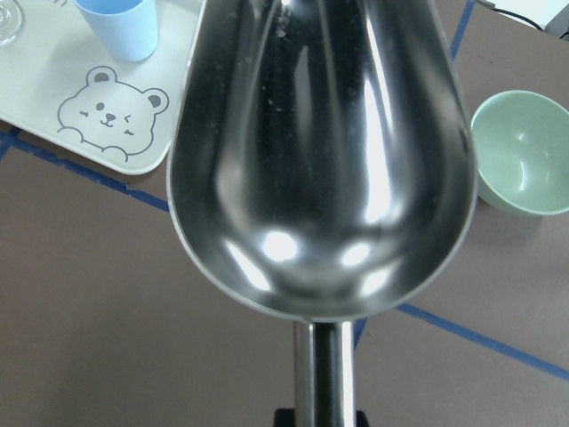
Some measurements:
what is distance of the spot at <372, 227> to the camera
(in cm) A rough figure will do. Maybe 15 cm.
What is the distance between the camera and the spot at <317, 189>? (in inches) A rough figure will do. About 6 in from the camera.
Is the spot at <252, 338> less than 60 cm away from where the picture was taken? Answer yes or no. Yes
